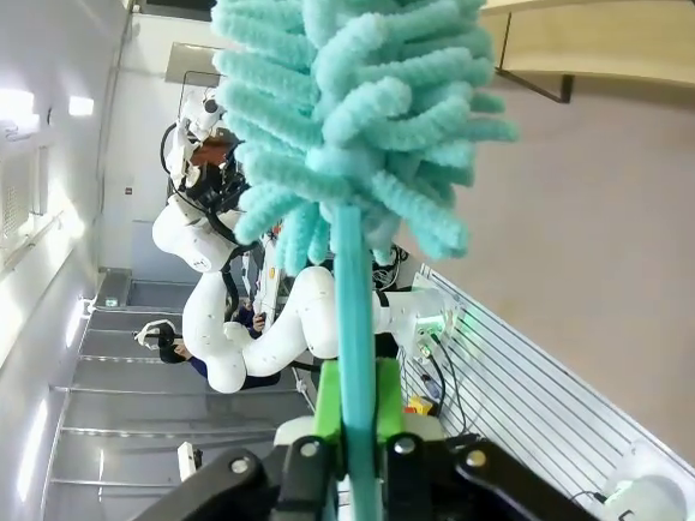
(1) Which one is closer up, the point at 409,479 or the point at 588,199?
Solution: point at 409,479
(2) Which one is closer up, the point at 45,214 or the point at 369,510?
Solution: point at 369,510
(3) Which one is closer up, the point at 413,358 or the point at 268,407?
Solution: point at 413,358
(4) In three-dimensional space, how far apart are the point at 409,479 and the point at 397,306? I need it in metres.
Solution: 1.051
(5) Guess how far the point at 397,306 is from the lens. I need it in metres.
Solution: 1.131
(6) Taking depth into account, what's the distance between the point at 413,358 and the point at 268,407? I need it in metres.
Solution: 3.706
